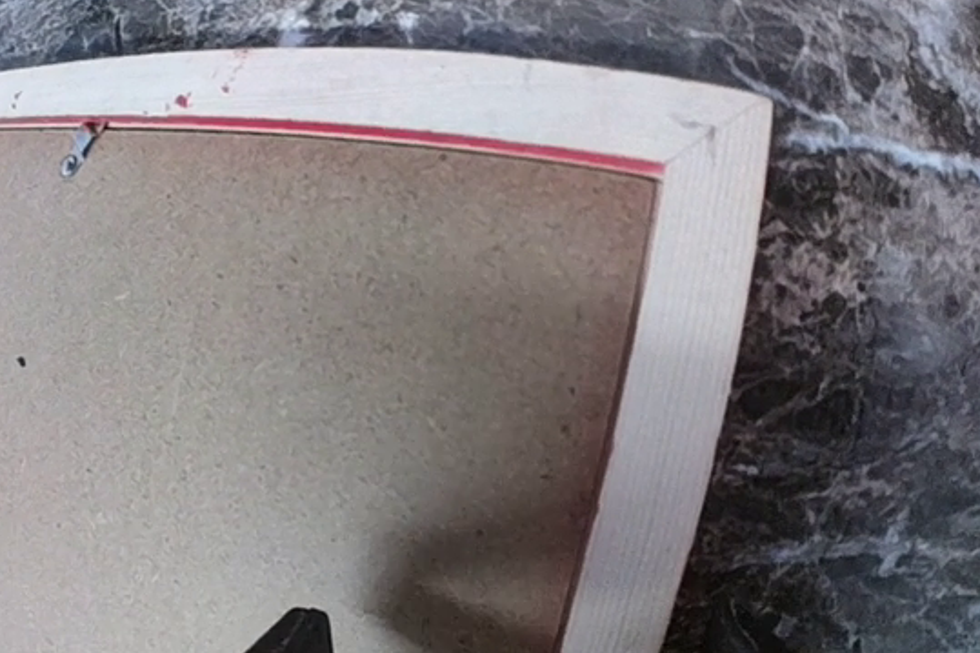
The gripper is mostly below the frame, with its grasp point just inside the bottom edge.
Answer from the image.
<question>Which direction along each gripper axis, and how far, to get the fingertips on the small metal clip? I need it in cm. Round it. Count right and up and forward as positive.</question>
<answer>(-11, 8, 8)</answer>
